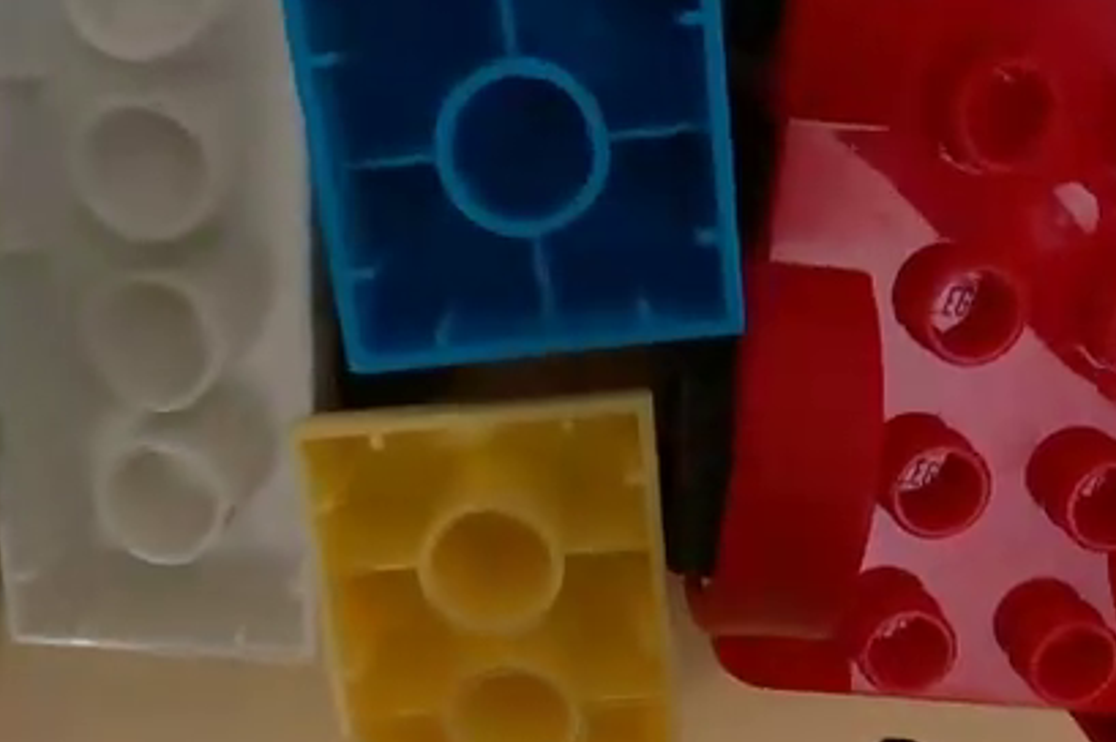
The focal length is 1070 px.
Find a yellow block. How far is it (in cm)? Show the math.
Position in the image: (514, 636)
Edge pixels: (329, 645), (666, 621)
Size in pixels = √((666 - 329)² + (645 - 621)²) = 338 px
Real size ≈ 3.2 cm
Depth = focal length × real size / size in pixels = 1070 × 3.2 / 338 = 10.1 cm
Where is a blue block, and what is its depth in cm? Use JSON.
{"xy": [658, 290], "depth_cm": 8.9}
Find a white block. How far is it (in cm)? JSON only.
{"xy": [72, 574], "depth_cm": 11.1}
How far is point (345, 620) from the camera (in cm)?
10.0
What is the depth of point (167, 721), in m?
0.13
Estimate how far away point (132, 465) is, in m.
0.11
